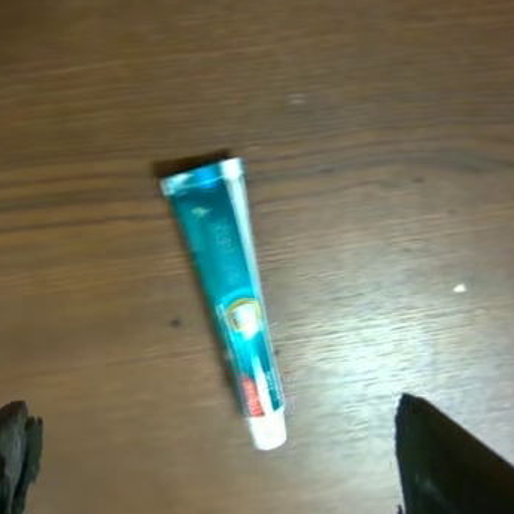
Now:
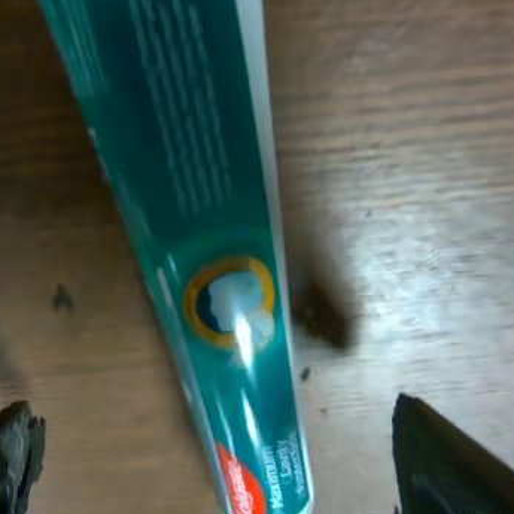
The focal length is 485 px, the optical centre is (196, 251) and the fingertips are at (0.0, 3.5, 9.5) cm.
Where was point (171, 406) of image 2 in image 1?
[218, 371]
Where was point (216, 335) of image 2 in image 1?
[239, 327]
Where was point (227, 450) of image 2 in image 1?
[245, 376]
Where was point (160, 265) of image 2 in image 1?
[218, 304]
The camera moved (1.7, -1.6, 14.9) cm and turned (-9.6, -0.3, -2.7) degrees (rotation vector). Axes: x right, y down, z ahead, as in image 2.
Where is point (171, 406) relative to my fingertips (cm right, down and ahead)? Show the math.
Same point in image 1: (218, 371)
Lens distortion: small
Without the rotation = (218, 371) rotated by (9.6, 0.3, 2.7) degrees = (216, 288)
Parallax in y = 288 - 406 = -118 px
Pixels from centre = 288 - 251 = 37 px
Depth = (focal length * move down - pixels from centre * move ahead) / parallax = (485 * (-1.6) - 37 * 14.9) / (-118) = (-776 - 551.3) / (-118) = -1327.3 / (-118) = 11.2 cm
Right of the camera = (x - centre x) * depth / focal length = (171 - 196) * 11.2 / 485 = -0.6 cm
Down from the camera = (y - centre y) * depth / focal length = (406 - 251) * 11.2 / 485 = 3.6 cm
Offset = (right, down, depth) - fingertips = (-0.6, 3.6, 11.2) - (0.0, 3.5, 9.5) = (-0.6, 0.1, 1.7) cm
Would the fingertips close on that exact spot? no
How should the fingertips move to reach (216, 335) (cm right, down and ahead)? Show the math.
Same point in image 1: (239, 327)
Lens distortion: small
Without the rotation = (239, 327) rotated by (9.6, 0.3, 2.7) degrees = (239, 247)
Parallax in y = 247 - 335 = -88 px
Pixels from centre = 247 - 251 = -4 px
Depth = (focal length * move down - pixels from centre * move ahead) / parallax = (485 * (-1.6) - (-4) * 14.9) / (-88) = (-776 - (-59.6)) / (-88) = -716.4 / (-88) = 8.1 cm
Right of the camera = (x - centre x) * depth / focal length = (216 - 196) * 8.1 / 485 = 0.3 cm
Down from the camera = (y - centre y) * depth / focal length = (335 - 251) * 8.1 / 485 = 1.4 cm
Offset = (right, down, depth) - fingertips = (0.3, 1.4, 8.1) - (0.0, 3.5, 9.5) = (0.3, -2.1, -1.4) cm
Would the fingertips close on that exact spot? no
